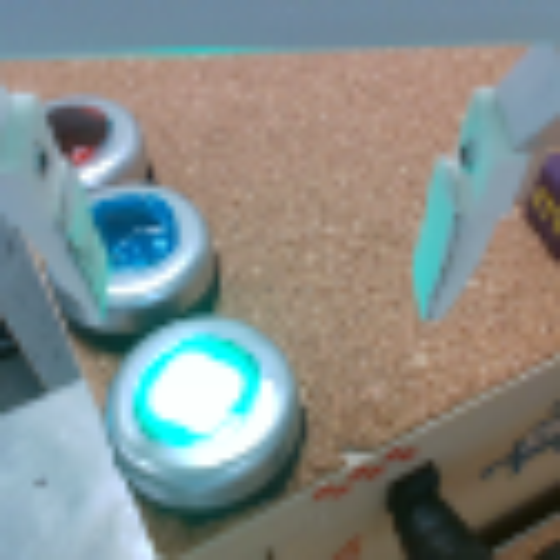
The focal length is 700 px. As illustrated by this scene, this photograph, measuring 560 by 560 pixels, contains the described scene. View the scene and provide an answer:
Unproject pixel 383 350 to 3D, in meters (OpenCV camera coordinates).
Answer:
(0.041, 0.029, 0.298)

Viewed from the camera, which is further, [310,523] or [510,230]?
[510,230]

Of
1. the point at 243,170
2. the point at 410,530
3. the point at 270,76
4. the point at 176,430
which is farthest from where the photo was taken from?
the point at 270,76

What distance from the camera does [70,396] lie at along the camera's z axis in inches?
31.69

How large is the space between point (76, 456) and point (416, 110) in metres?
0.546

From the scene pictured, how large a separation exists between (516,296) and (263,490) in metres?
0.143

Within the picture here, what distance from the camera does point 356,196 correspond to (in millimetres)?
358

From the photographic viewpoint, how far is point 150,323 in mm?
286

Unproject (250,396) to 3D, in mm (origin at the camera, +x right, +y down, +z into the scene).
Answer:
(-13, 40, 243)

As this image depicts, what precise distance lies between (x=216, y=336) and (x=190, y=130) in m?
0.180

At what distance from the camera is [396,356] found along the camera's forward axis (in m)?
0.296

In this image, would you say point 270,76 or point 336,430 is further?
point 270,76

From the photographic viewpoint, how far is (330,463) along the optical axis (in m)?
0.268

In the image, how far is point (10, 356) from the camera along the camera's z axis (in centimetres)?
208.9

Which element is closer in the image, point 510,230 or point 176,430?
point 176,430

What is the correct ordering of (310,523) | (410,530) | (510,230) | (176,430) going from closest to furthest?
(176,430), (310,523), (410,530), (510,230)

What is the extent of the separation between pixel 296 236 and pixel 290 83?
126 mm

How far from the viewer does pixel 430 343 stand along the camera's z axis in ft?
0.982

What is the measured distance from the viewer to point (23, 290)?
143.3 centimetres

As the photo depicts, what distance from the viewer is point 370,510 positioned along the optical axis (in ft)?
1.075

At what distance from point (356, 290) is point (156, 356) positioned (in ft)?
0.344

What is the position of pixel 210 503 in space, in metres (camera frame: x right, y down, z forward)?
(-0.026, 0.075, 0.238)

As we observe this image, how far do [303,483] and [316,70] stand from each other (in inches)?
10.40
